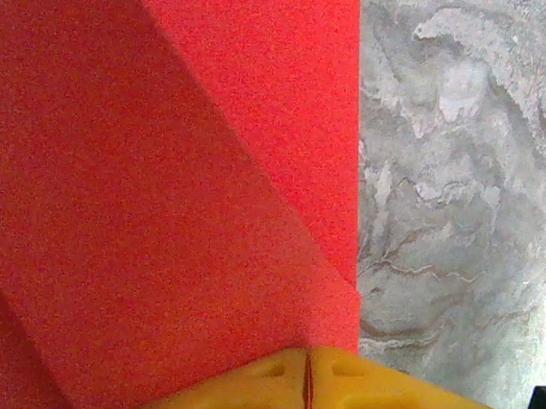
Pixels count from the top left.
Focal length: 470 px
Prompt: what's the real distance the spot at pixel 201,366 to the spot at pixel 60,234
Use a full sentence.
Response: The Euclidean distance from the spot at pixel 201,366 to the spot at pixel 60,234 measures 0.031 metres.

Prompt: what's the real distance the spot at pixel 245,73 to the spot at pixel 351,398
Use a full sentence.
Response: The Euclidean distance from the spot at pixel 245,73 to the spot at pixel 351,398 measures 0.050 metres.

Prompt: what's the real distance the spot at pixel 414,17 to the spot at pixel 195,335
Use a full sentence.
Response: The Euclidean distance from the spot at pixel 414,17 to the spot at pixel 195,335 measures 0.076 metres.

Prompt: What's the depth of the spot at pixel 60,234 in this frame? Use a full sentence.
Response: From the lens, the spot at pixel 60,234 is about 0.054 metres away.

